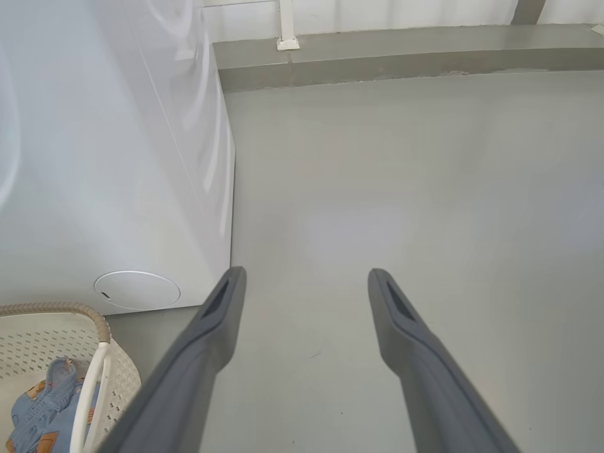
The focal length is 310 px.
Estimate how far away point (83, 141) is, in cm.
24.2
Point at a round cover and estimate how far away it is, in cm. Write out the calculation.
Pixel: (138, 290)
Edges: (95, 290), (180, 290)
Size in pixels = 180 - 95 = 85 px
Physical size ≈ 10.5 cm
Distance from the camera = focal length × physical size / size in pixels = 310 × 10.5 / 85 = 38.3 cm
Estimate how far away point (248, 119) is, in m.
0.832
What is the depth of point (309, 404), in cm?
38.0
